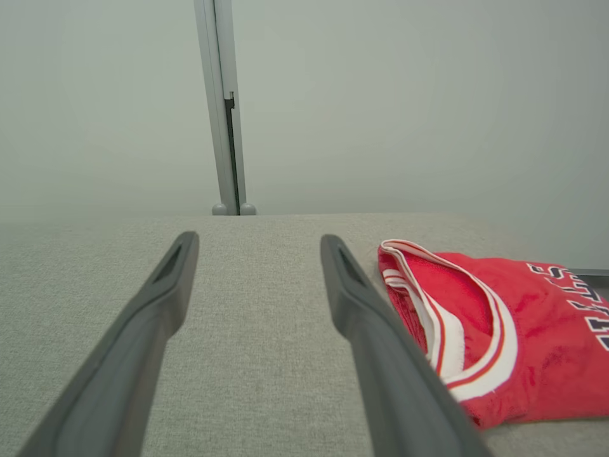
distance from camera to the spot at pixel (523,55): 60.8 cm
greater camera distance (the spot at pixel (605,212), the spot at pixel (306,281)): the spot at pixel (605,212)
the spot at pixel (241,114) camera depth: 64.2 cm
nearer item, the spot at pixel (244,27) vs the spot at pixel (570,285): the spot at pixel (570,285)
d(the spot at pixel (523,55), the spot at pixel (244,27)): 52.2 cm
